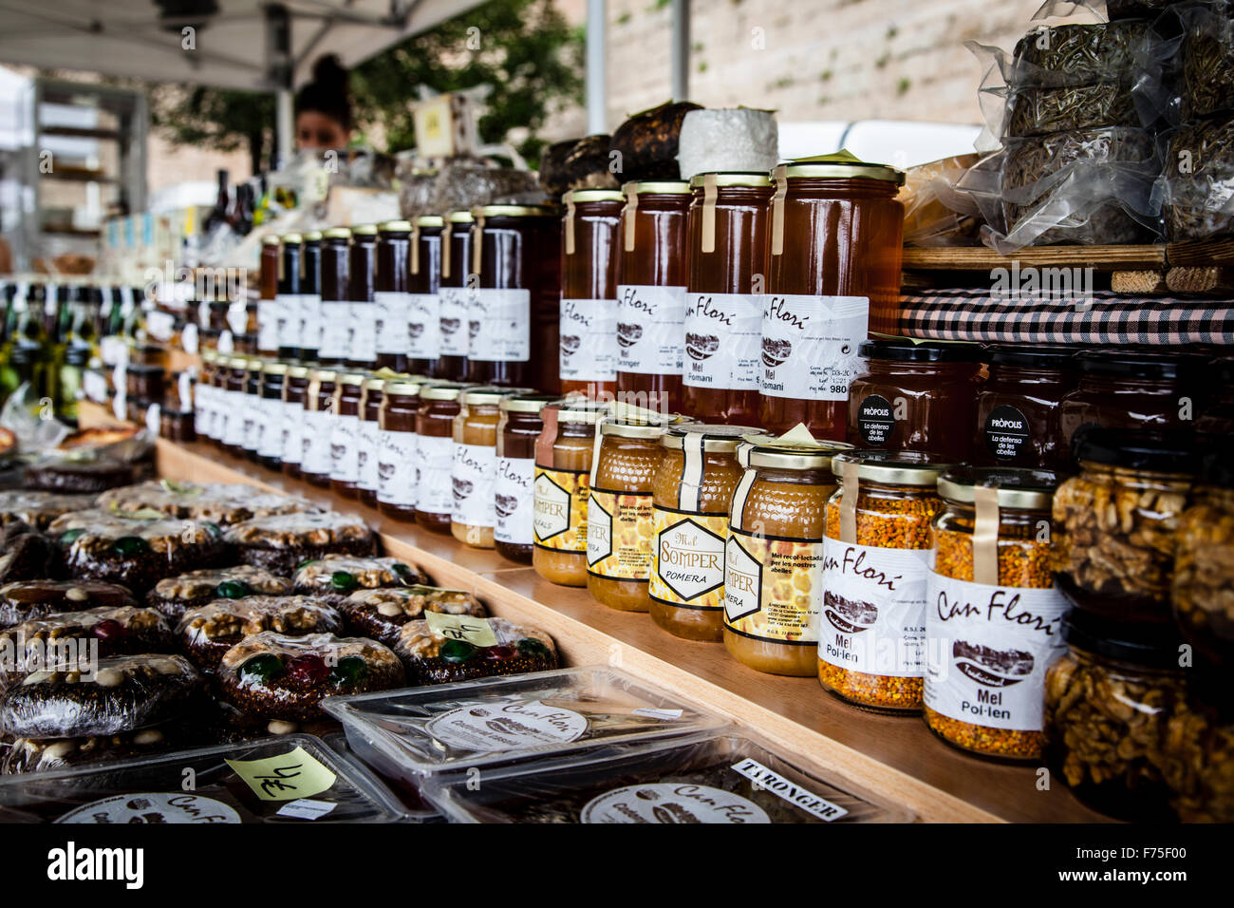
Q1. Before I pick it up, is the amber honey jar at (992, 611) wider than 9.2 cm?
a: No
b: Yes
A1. a

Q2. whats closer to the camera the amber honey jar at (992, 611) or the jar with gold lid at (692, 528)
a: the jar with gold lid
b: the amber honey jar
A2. b

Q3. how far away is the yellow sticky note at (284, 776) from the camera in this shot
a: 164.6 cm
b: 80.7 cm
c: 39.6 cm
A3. b

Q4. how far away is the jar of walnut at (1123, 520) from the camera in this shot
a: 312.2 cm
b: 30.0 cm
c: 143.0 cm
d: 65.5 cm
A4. d

